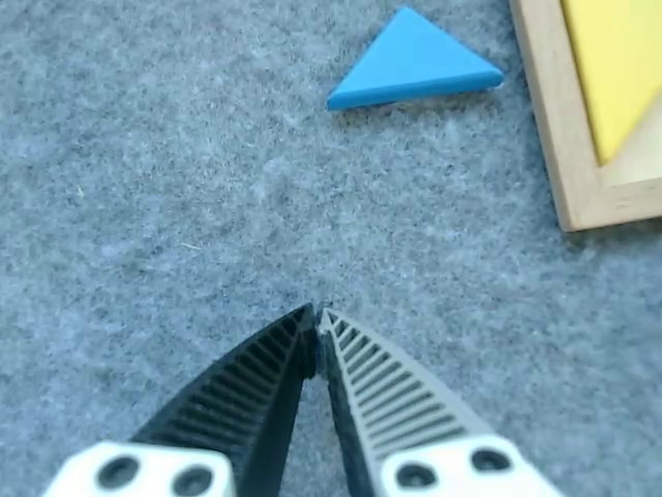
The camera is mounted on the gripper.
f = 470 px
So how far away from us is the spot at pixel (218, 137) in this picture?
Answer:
~5.5in
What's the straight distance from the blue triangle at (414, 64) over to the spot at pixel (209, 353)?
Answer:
~3.9in
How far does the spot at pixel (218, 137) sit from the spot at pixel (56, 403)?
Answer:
~3.7in
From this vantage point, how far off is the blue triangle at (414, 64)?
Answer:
~5.0in
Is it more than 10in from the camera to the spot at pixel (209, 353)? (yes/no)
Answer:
no
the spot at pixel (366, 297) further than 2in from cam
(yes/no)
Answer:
yes
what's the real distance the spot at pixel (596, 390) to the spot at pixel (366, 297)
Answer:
~2.5in
